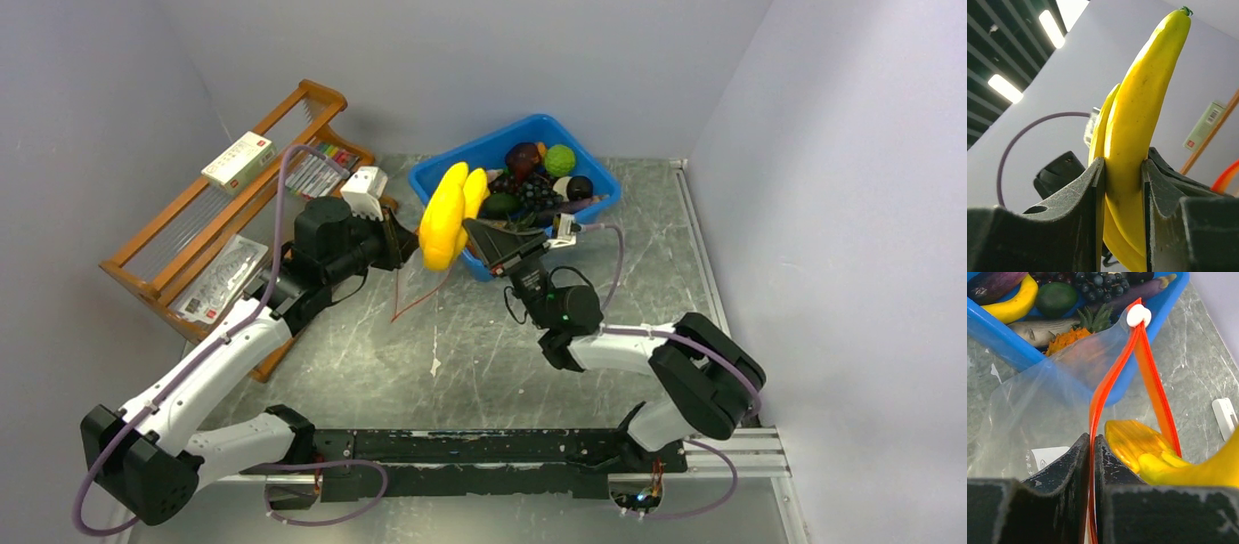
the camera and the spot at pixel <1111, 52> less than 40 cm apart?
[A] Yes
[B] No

B

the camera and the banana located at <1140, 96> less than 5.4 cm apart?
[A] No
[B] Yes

A

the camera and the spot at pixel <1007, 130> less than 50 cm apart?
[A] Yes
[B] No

B

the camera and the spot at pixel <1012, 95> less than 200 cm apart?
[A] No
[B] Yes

A

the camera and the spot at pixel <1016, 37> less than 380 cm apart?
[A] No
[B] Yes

B

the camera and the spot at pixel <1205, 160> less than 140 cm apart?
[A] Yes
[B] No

A

